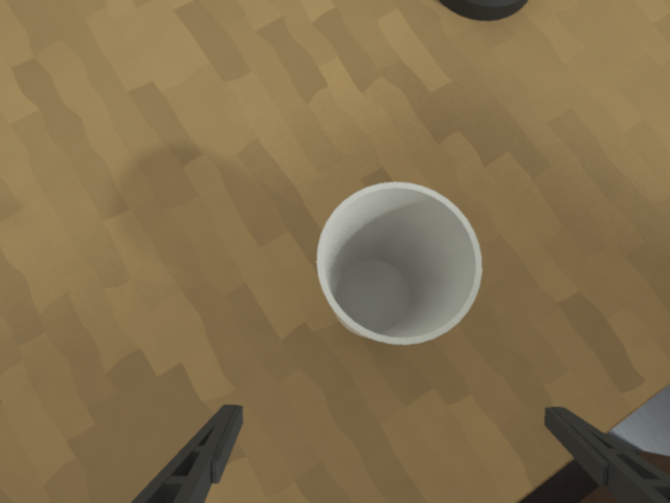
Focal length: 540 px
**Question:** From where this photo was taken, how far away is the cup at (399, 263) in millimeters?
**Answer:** 357 millimetres

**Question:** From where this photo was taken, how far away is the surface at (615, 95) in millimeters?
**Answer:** 413 millimetres

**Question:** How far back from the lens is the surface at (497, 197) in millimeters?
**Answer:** 388 millimetres

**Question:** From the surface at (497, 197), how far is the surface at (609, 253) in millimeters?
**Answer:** 88 millimetres

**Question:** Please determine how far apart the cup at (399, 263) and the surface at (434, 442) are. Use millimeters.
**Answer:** 118 millimetres

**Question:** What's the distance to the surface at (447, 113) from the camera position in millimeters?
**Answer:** 402 millimetres

